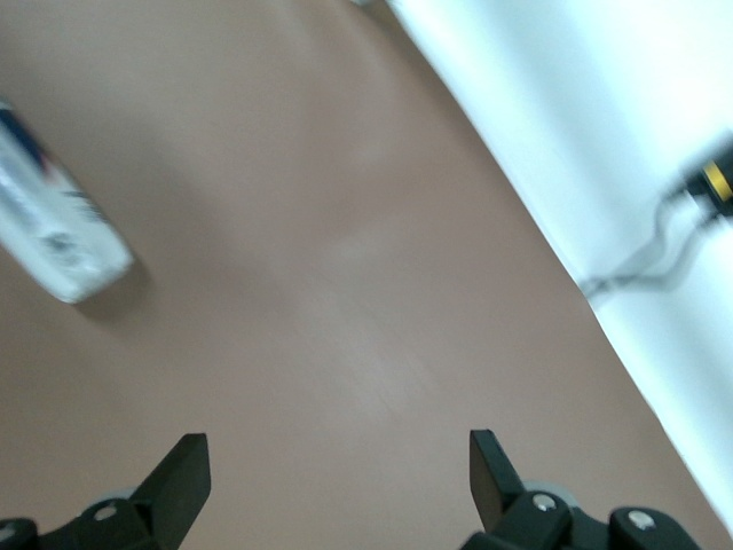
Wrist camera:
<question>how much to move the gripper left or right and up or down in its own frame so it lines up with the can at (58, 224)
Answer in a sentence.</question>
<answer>Move the gripper 0.266 metres to the left and 0.080 metres up.</answer>
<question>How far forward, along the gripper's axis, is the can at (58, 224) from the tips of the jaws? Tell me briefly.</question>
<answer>The can at (58, 224): 0.245 metres.</answer>
